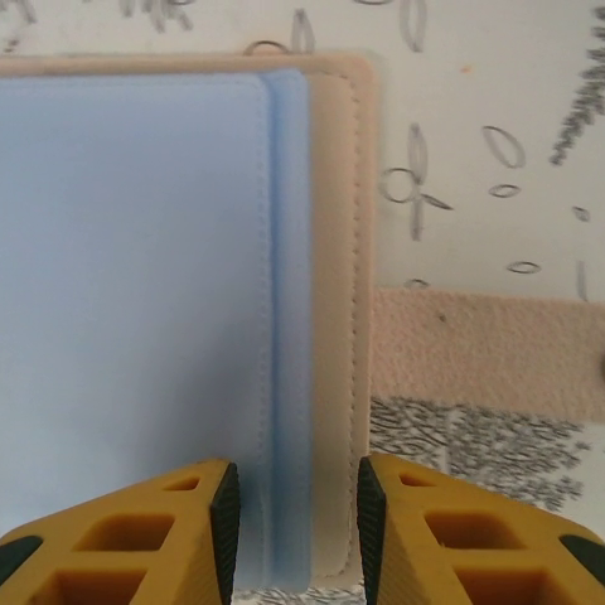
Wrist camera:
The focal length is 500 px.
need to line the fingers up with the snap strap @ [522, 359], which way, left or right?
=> right
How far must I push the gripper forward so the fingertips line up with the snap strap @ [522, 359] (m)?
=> roughly 0.015 meters
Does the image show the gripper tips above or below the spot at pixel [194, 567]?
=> above
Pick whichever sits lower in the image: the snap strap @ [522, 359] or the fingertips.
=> the fingertips
